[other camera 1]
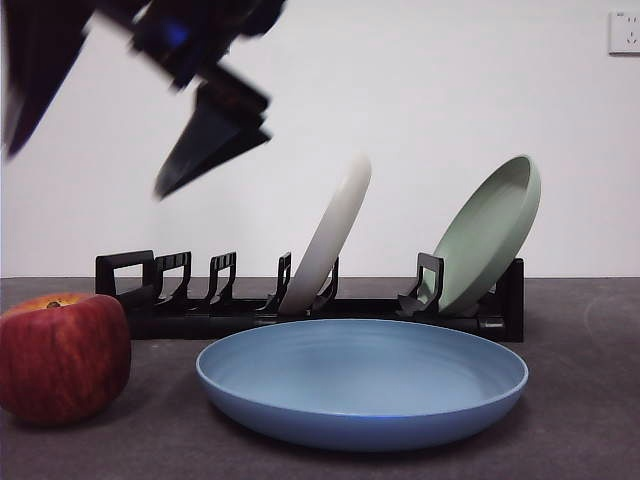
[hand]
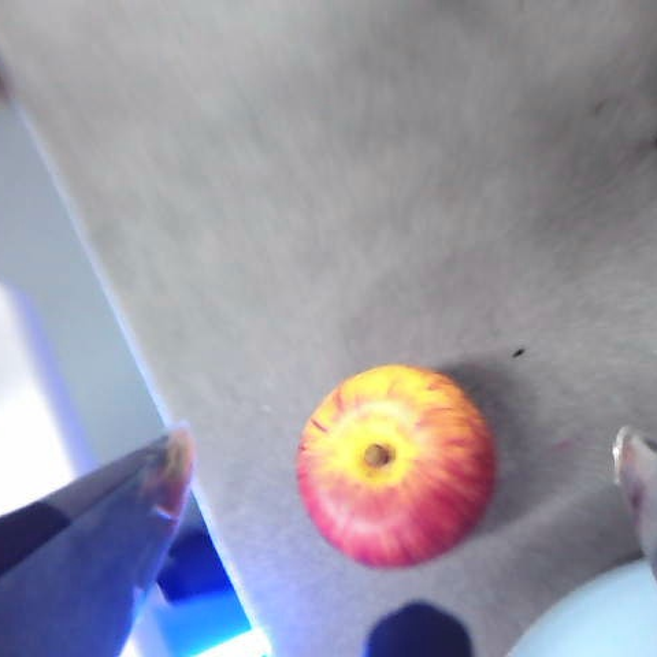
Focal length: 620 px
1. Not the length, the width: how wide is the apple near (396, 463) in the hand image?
0.066 m
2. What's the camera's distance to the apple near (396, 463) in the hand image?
0.200 m
